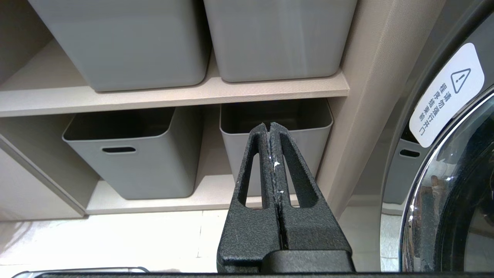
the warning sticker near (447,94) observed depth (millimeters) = 218
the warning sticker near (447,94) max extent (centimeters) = 9.2
